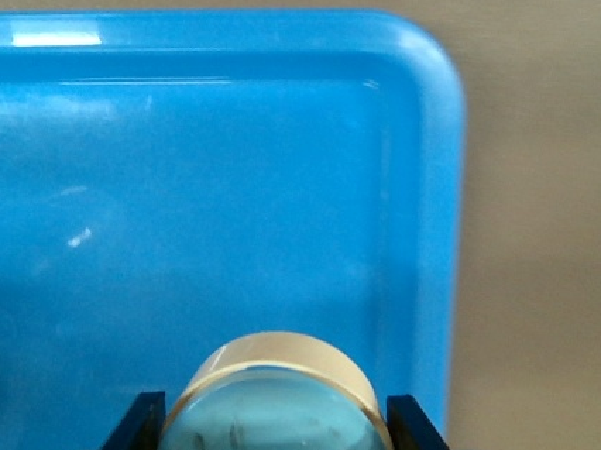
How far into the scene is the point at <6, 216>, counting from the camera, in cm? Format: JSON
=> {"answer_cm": 23.6}
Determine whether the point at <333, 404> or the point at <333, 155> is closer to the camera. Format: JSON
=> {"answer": "point at <333, 404>"}
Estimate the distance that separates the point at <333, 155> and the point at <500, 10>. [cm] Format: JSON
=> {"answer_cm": 8.6}
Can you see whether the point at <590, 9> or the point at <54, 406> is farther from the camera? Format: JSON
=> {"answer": "point at <54, 406>"}
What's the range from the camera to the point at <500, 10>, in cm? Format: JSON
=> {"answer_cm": 20.9}
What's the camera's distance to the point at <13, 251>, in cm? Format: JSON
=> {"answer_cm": 24.0}
